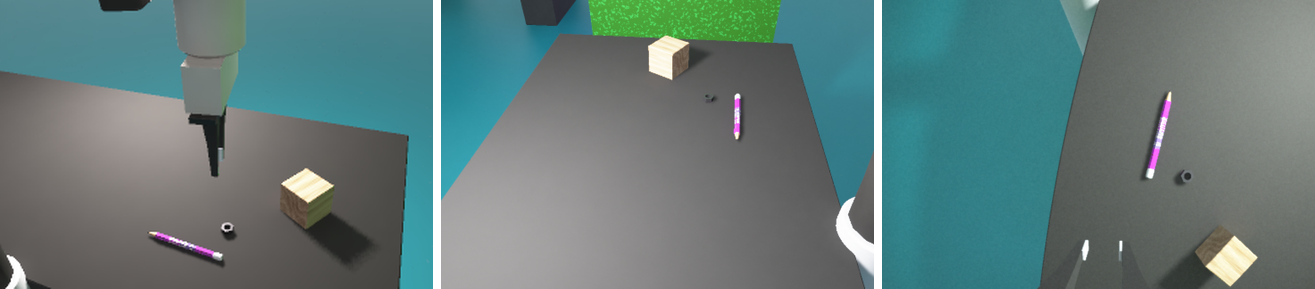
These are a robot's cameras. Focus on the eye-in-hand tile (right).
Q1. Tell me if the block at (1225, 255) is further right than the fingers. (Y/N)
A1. Y

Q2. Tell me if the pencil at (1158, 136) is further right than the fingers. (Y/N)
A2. Y

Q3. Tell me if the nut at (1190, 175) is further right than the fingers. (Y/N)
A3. Y

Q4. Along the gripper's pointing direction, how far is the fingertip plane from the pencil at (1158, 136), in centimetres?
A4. 19 centimetres

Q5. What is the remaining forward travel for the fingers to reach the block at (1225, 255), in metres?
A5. 0.14 metres

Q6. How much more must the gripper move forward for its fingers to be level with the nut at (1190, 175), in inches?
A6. 8 inches

